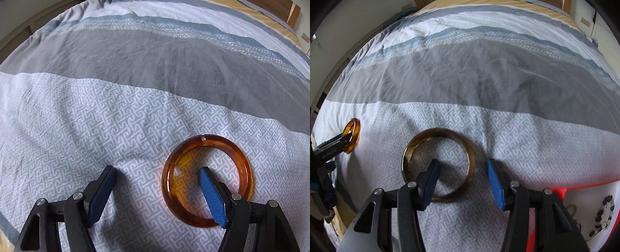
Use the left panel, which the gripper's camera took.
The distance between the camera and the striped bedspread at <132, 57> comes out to 15.8 centimetres.
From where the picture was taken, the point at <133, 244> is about 6.7 centimetres away.
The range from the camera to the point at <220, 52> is 18.2 centimetres.
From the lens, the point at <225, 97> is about 13.1 centimetres away.
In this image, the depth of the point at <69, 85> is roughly 12.9 centimetres.
